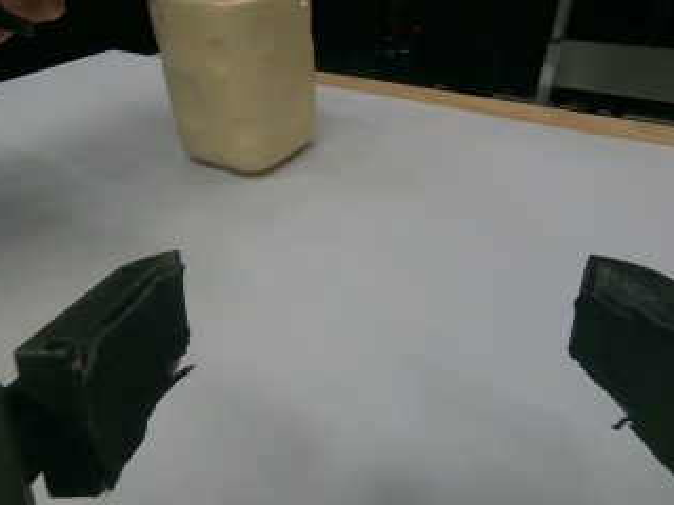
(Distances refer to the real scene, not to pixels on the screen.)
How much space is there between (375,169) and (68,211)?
0.205 meters

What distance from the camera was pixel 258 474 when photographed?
0.505ft

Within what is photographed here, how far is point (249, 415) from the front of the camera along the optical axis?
0.172 m

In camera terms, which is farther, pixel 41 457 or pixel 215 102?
pixel 215 102

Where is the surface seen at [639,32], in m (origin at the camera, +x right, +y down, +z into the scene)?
(0.948, -0.691, 1.435)

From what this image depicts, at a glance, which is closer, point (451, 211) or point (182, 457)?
point (182, 457)

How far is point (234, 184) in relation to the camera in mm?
313

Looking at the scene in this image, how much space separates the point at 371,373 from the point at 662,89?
65.36 inches

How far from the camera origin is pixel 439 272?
0.765 feet

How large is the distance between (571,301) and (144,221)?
240 mm

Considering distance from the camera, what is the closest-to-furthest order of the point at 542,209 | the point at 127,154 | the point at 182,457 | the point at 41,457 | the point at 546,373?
the point at 41,457
the point at 182,457
the point at 546,373
the point at 542,209
the point at 127,154

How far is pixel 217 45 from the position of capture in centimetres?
26.3

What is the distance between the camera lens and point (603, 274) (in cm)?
8.2

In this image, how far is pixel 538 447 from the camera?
159 mm

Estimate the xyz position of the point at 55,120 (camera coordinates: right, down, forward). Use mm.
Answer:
(-261, -122, 419)

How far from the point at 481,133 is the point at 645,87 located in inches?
55.81

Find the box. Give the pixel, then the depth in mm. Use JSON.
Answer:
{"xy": [239, 85], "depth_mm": 275}

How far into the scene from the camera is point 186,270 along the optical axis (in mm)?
241
